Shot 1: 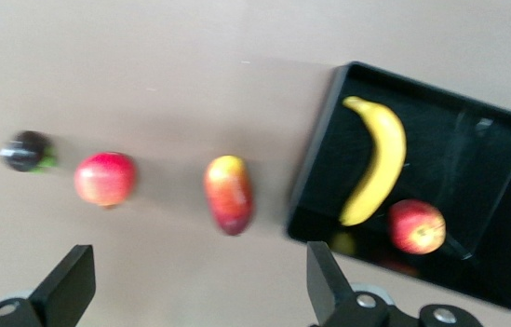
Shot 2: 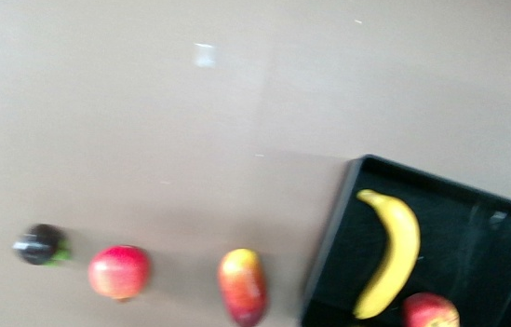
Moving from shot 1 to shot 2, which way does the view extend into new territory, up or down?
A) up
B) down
A) up
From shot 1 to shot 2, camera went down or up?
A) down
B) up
B) up
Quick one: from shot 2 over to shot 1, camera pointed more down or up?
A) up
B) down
B) down
